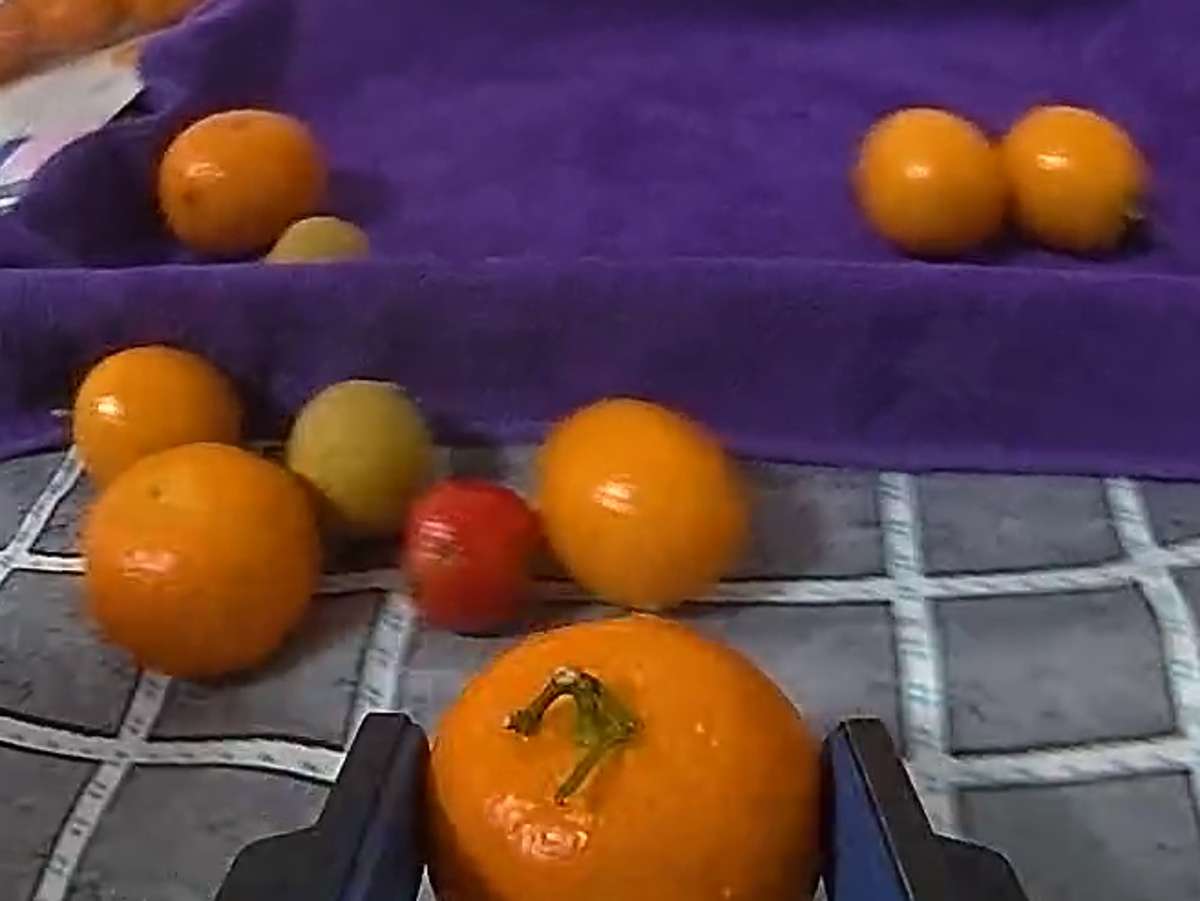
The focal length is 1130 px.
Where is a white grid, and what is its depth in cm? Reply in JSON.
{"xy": [1153, 680], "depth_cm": 15.8}
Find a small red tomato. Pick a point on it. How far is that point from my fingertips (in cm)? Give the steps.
Where the fingertips would meet: at (631, 771), depth ≈ 12.9 cm
Small red tomato: at (472, 552), depth ≈ 17.2 cm
Ahead = object depth - fingertip depth = 17.2 - 12.9 = 4.3 cm
Right of the fingertips ≈ -2.4 cm
Down from the fingertips ≈ -2.2 cm
Straight-line distance = √(ahead² + right² + down²) = √(4.3² + (-2.4)² + (-2.2)²) = 5.4 cm
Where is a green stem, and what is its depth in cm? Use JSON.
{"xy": [601, 719], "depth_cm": 10.3}
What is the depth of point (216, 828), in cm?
15.3
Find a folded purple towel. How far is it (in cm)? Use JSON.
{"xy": [715, 296], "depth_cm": 18.7}
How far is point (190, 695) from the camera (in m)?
0.173
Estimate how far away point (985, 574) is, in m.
0.181
